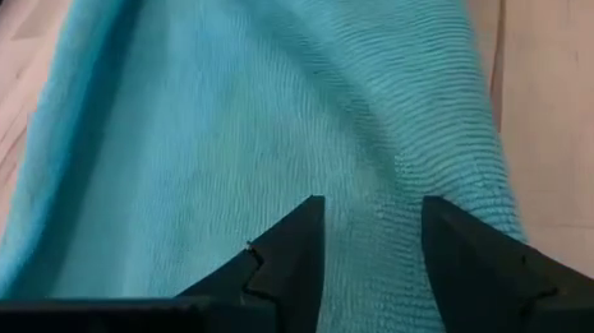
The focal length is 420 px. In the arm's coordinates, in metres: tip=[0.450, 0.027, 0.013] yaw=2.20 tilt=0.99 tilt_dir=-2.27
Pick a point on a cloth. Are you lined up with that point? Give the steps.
Cloth: at (371, 226)
Where the gripper would land if lowered straight down: (378, 218)
Gap right in the picture ≈ -0.002 m
Gap up in the picture ≈ -0.001 m
Picture right, in the arm's axes = (cos(yaw), sin(yaw)) = (cos(2.20), sin(2.20)) = (-0.589, 0.808)
Picture up, in the arm's axes = (-sin(yaw), cos(yaw)) = (-0.808, -0.589)
Move = gap right × picture right + gap up × picture up = -0.002 × (-0.589, 0.808) + (-0.001) × (-0.808, -0.589) = (0.002, -0.001) m
Goal = tip + move = (0.450, 0.027) + (0.002, -0.001) = (0.452, 0.026) m
Distance to move = √(0.002² + (-0.001)²) = 0.002 m
Lined up (within 0.02 m)? 0.002 < 0.02, so yes
